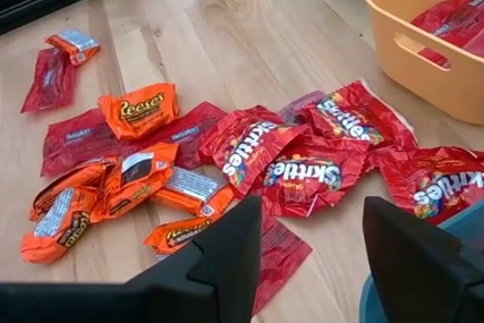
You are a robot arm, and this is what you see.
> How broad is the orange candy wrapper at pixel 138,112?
6.3 cm
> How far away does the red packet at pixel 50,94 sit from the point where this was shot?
40.3 cm
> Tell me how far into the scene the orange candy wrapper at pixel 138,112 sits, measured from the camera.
33.8 cm
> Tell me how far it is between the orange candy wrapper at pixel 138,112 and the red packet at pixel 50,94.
14.2 cm
